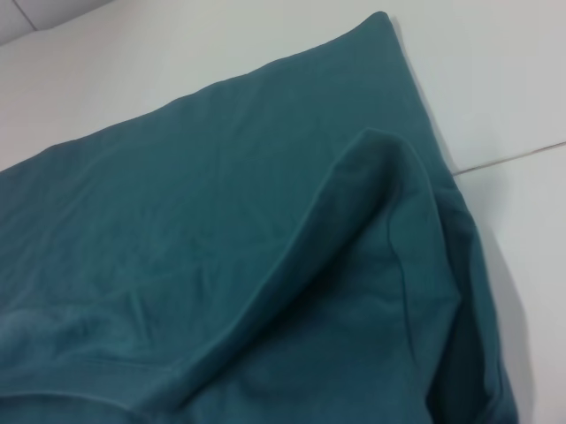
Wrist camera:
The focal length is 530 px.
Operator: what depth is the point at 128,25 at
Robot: 734 millimetres
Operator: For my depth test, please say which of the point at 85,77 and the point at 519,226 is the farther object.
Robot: the point at 85,77
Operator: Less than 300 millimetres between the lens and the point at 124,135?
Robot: no
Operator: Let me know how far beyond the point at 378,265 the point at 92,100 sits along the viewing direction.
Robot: 333 millimetres
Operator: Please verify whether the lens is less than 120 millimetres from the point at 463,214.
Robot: no
